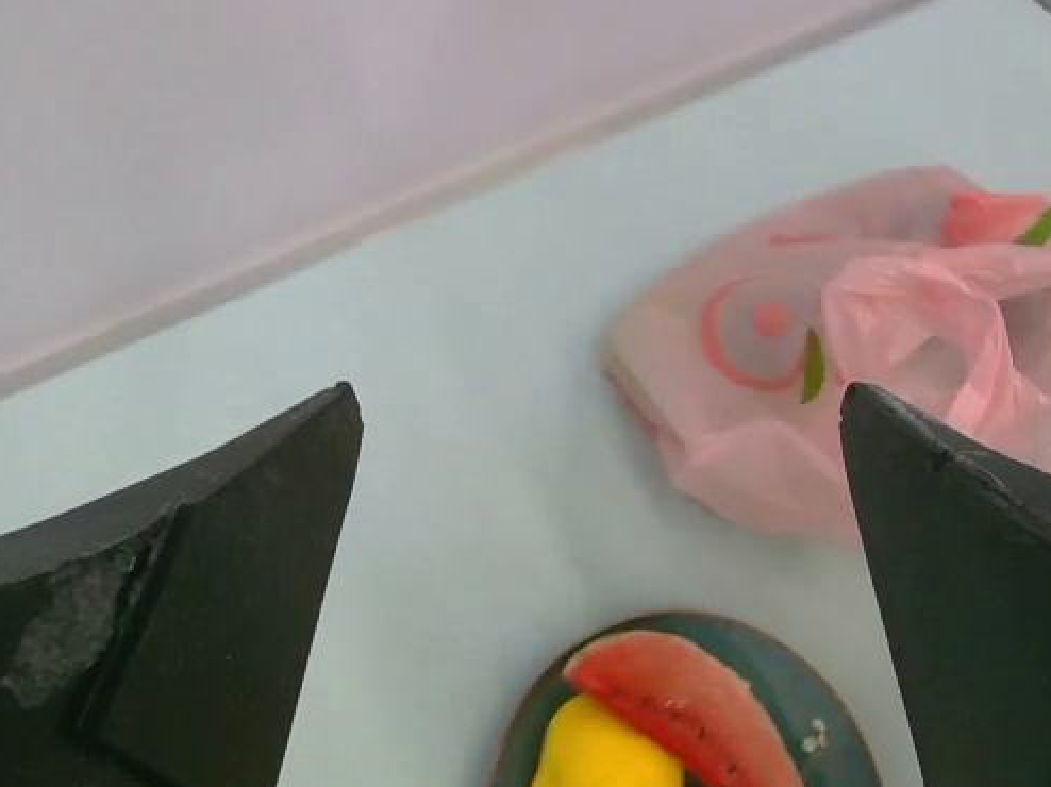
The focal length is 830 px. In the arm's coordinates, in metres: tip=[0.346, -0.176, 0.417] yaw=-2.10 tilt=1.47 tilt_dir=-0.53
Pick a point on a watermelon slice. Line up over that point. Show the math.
Watermelon slice: at (658, 683)
Spot straight below the gripper: (630, 688)
Gap right in the picture ≈ 0.015 m
Gap up in the picture ≈ 0.002 m
Picture right, in the arm's axes = (cos(yaw), sin(yaw)) = (cos(-2.10), sin(-2.10)) = (-0.505, -0.863)
Picture up, in the arm's axes = (-sin(yaw), cos(yaw)) = (0.863, -0.505)
Move = gap right × picture right + gap up × picture up = 0.015 × (-0.505, -0.863) + 0.002 × (0.863, -0.505) = (-0.006, -0.014) m
New position = tip + move = (0.346, -0.176) + (-0.006, -0.014) = (0.340, -0.190) m
Length of the move = √((-0.006)² + (-0.014)²) = 0.015 m
Already lined up (within 0.02 m)? 0.015 < 0.02, so yes
